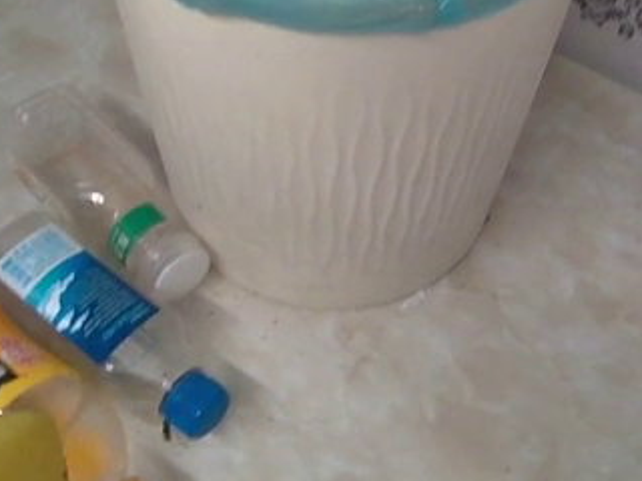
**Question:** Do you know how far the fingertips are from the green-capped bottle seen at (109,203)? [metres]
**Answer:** 0.420 metres

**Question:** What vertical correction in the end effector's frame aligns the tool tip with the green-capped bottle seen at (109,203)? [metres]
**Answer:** down: 0.159 metres

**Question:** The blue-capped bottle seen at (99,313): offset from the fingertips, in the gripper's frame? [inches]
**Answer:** left: 6.5 inches, down: 7.1 inches and forward: 10.4 inches

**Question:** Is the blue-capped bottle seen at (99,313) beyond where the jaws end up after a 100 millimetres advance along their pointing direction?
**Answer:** yes

